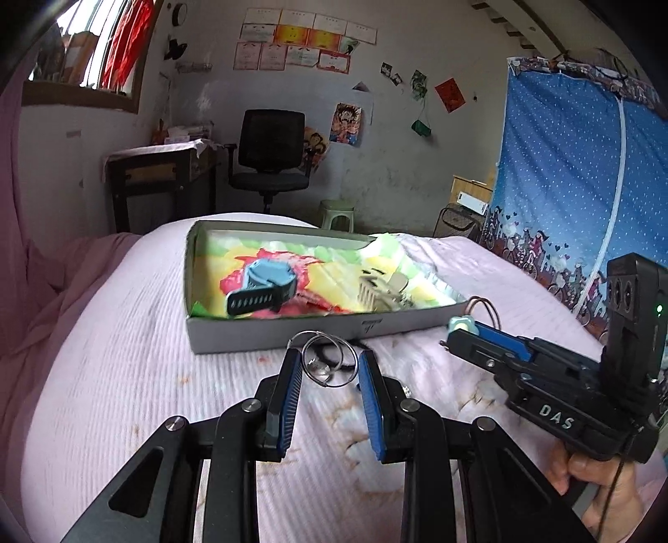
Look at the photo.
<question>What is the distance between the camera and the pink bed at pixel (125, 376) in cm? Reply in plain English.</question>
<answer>14.1 centimetres or so.</answer>
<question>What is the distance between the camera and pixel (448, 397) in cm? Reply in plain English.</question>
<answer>20.5 centimetres or so.</answer>
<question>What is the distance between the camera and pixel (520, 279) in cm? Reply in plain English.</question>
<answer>52.0 centimetres or so.</answer>
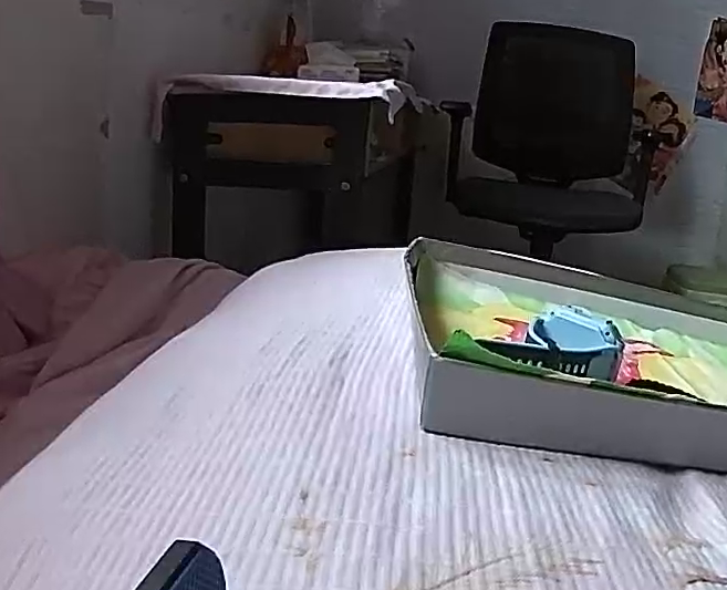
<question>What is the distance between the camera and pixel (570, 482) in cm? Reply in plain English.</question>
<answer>26.2 centimetres or so.</answer>
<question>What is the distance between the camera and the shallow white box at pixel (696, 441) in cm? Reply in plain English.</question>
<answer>29.0 centimetres or so.</answer>
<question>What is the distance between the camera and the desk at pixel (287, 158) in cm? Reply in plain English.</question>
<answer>115.9 centimetres or so.</answer>
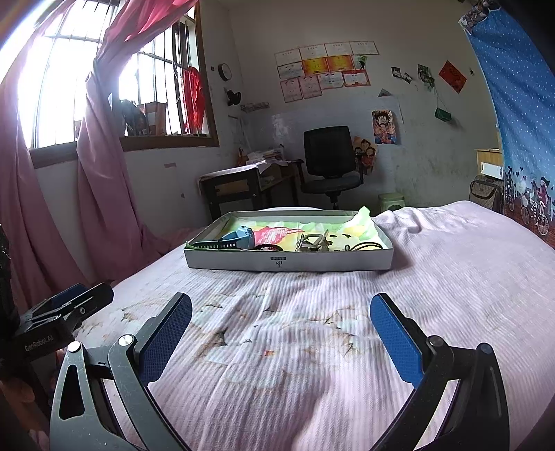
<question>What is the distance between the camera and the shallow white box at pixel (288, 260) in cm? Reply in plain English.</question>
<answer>31.3 centimetres or so.</answer>
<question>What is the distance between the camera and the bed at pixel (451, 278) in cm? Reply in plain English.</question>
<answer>22.7 centimetres or so.</answer>
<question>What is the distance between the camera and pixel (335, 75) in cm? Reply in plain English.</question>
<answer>172.5 centimetres or so.</answer>
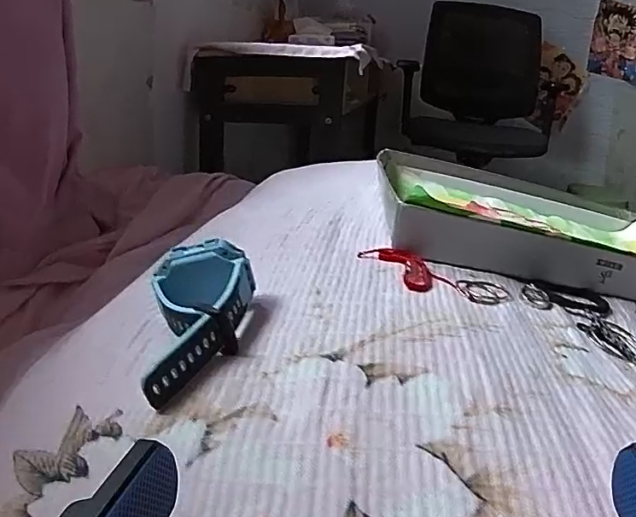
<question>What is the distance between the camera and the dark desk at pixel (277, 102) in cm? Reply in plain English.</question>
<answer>120.4 centimetres or so.</answer>
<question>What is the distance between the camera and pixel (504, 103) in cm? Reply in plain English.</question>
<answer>189.6 centimetres or so.</answer>
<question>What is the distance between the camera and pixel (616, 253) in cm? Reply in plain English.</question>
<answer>34.0 centimetres or so.</answer>
